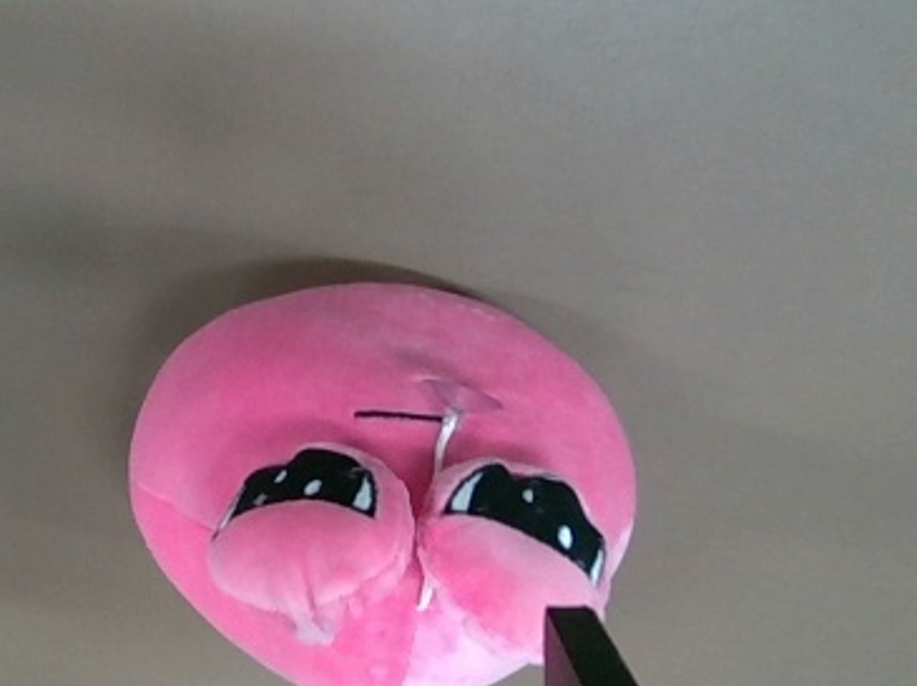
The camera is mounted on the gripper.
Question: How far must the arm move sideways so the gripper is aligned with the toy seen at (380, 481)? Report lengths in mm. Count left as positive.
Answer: -28

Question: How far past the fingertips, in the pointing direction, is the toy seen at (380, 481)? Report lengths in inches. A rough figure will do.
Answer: 4

